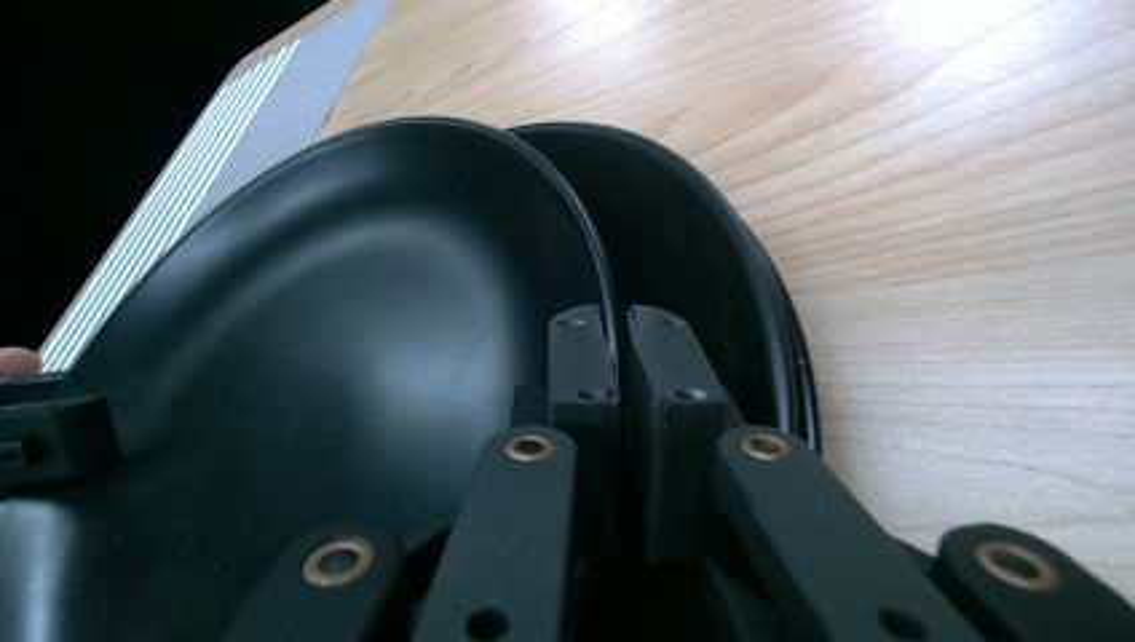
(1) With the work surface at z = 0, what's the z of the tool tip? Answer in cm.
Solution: I'd estimate 4.6cm.
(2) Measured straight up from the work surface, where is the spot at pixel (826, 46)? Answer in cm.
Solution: Its height is 0.0cm.
